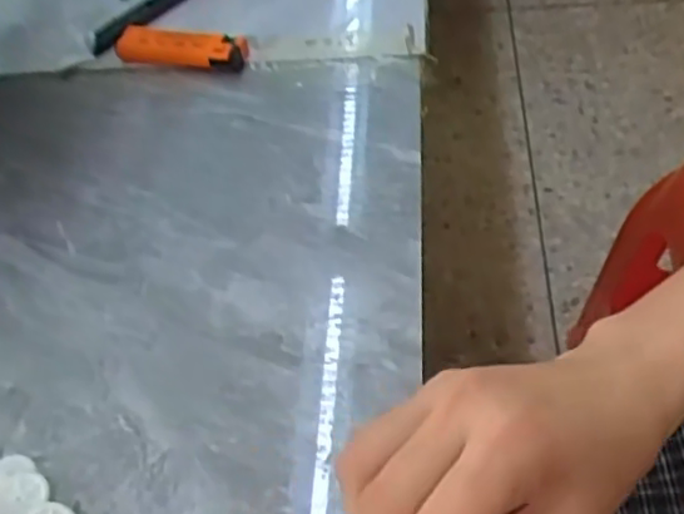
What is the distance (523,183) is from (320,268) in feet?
3.831

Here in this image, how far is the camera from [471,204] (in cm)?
138.4

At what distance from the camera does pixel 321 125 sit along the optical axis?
0.404 metres

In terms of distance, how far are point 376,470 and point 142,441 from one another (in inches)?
4.44

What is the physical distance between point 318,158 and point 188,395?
14.8 cm

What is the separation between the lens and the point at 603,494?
0.243m

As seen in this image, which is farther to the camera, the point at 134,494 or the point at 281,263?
the point at 281,263

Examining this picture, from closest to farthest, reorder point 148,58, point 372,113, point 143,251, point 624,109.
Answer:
point 143,251 → point 372,113 → point 148,58 → point 624,109

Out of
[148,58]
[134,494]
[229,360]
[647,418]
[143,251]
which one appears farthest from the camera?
[148,58]

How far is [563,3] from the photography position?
1868 mm

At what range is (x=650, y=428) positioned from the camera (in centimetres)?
24.9

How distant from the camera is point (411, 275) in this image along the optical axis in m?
0.331

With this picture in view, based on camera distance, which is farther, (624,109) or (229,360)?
(624,109)

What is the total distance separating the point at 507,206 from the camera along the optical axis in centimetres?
139.2

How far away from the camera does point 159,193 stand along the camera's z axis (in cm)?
38.6

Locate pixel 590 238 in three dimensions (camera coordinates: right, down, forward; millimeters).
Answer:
(459, -33, 1324)

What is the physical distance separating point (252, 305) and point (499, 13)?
171.0 cm

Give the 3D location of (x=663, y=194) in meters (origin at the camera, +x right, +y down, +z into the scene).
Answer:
(0.360, -0.070, 0.805)

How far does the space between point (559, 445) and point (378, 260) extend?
138mm

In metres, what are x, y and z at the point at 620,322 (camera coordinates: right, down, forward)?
(0.114, 0.027, 0.294)

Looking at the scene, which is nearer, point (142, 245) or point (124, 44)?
point (142, 245)

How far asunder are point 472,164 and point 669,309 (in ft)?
3.963

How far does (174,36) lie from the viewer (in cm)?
44.7
